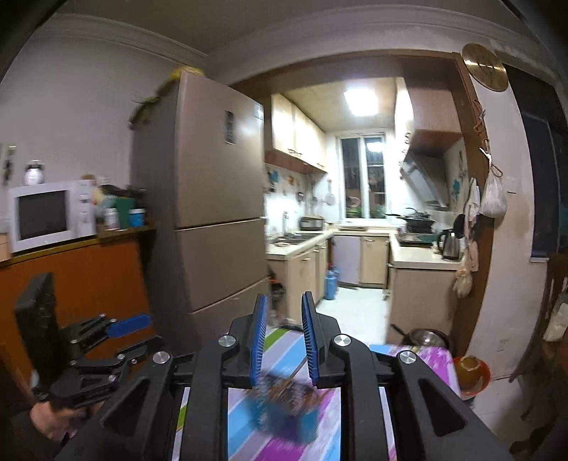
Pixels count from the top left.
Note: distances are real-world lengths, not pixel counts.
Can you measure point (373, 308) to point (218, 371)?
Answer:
~2546 mm
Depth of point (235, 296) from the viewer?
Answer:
~1041 mm
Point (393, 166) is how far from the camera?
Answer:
~2860 mm
